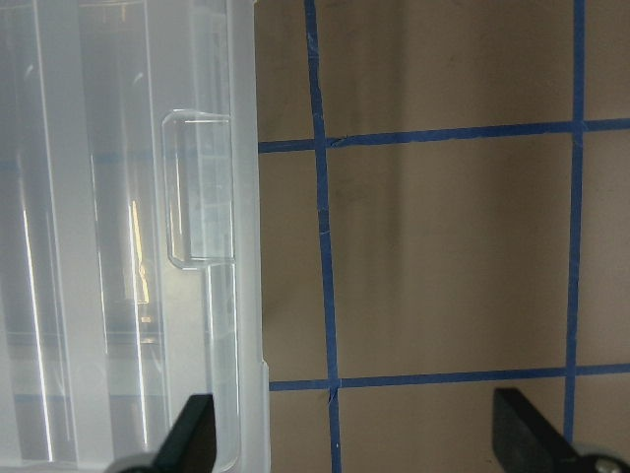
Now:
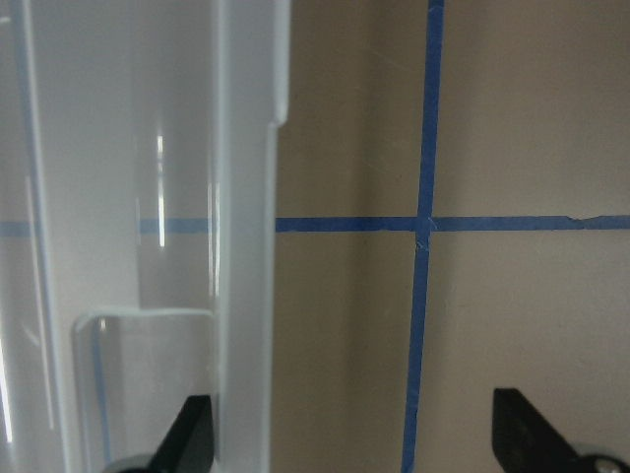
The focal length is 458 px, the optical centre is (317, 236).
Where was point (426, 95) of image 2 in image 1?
[575, 29]
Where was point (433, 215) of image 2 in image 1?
[584, 119]
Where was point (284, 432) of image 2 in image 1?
[473, 300]
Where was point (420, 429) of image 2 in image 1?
[581, 296]
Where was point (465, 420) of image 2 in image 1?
[617, 287]
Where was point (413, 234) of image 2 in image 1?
[570, 134]
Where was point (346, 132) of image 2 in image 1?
[517, 60]
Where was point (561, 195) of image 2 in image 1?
out of view
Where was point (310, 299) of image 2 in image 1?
[493, 189]
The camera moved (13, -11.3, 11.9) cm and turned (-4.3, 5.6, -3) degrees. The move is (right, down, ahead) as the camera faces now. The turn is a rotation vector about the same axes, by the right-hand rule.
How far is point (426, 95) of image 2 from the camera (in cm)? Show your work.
Same point in image 1: (575, 29)
Lens distortion: small
Without the rotation = (575, 29) rotated by (4.3, -5.6, 3) degrees = (538, 11)
Parallax in x = 538 - 426 = 112 px
Pixels from centre = 538 - 317 = 221 px
Depth = (focal length × move right - pixels from centre × move ahead) / parallax = (458 × 13 - 221 × 11.9) / 112 = (5954 - 2629.9) / 112 = 3324.1 / 112 = 29.7 cm
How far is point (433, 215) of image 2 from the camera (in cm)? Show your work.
Same point in image 1: (584, 119)
Lens distortion: small
Without the rotation = (584, 119) rotated by (4.3, -5.6, 3) degrees = (538, 101)
Parallax in y = 101 - 215 = -114 px
Pixels from centre = 101 - 236 = -135 px
Depth = (focal length × move down - pixels from centre × move ahead) / parallax = (458 × (-11.3) - (-135) × 11.9) / (-114) = (-5175.4 - (-1606.5)) / (-114) = -3568.9 / (-114) = 31.3 cm
